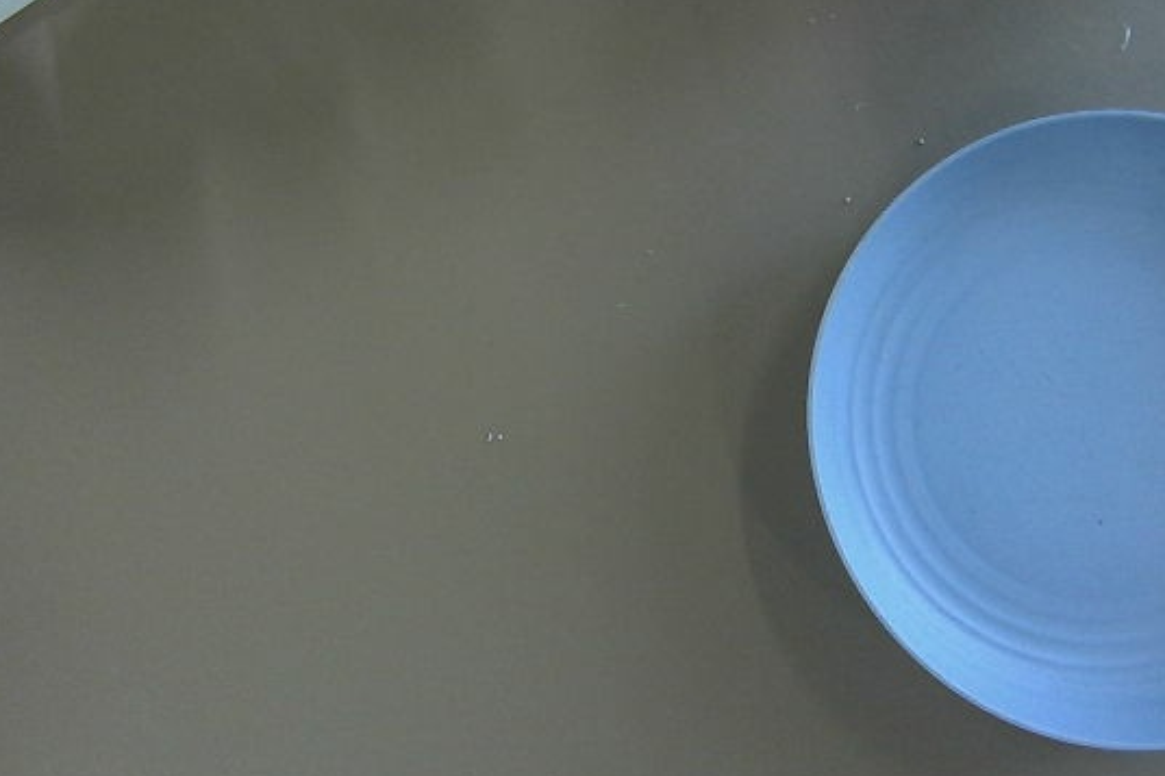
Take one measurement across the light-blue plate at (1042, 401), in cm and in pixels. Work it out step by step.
Physical size: about 21.9 cm
Edges: (1042, 120), (1042, 731)
Apparent size = 731 - 120 = 611 px
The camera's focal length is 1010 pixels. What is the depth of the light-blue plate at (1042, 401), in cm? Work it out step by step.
Distance = focal length * physical size / apparent size = 1010 * 21.9 / 611 = 36.2 cm
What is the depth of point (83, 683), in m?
0.382
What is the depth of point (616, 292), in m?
0.394
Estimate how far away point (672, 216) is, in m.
0.396
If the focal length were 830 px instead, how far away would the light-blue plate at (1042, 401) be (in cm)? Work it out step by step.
Distance = focal length * physical size / apparent size = 830 * 21.9 / 611 = 29.7 cm
